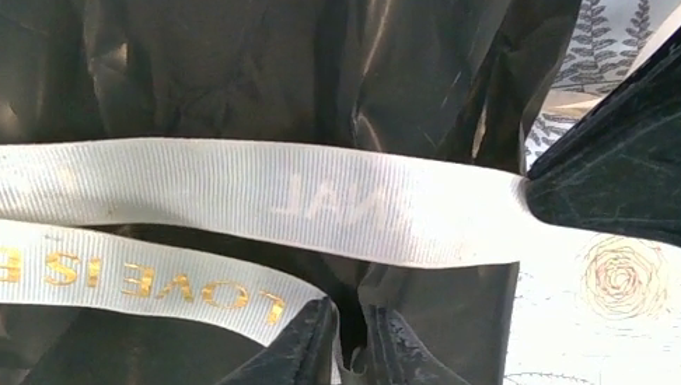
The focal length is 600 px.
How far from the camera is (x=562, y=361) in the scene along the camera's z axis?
0.216 metres

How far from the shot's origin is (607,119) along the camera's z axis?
11.8 cm

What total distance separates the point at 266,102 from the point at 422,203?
0.061m

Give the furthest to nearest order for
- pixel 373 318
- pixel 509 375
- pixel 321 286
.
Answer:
pixel 509 375, pixel 321 286, pixel 373 318

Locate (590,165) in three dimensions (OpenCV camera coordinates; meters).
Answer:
(0.050, -0.005, 0.120)

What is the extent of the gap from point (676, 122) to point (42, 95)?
15.4 centimetres

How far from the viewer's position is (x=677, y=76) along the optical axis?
103 millimetres

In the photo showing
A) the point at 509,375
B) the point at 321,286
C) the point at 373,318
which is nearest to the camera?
the point at 373,318

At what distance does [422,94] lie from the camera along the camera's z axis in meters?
0.174

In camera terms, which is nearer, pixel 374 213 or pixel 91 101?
pixel 374 213

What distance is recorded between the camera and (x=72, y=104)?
0.170m

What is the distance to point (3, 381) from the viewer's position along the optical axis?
6.74 inches

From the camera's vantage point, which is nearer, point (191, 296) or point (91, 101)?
point (191, 296)

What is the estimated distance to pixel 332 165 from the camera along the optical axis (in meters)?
0.137

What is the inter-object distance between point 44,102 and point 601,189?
14.4cm

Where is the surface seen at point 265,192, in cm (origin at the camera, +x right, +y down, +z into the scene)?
(-1.7, 0.0, 14.1)

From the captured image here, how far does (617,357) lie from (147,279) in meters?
0.170

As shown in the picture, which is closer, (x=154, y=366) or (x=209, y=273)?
(x=209, y=273)

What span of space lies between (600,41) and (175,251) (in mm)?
166

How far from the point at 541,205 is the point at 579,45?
10.7 cm

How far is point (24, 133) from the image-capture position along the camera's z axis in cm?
16.6

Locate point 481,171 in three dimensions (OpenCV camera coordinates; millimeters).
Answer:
(31, -4, 134)

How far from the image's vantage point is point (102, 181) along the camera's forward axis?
0.472 feet
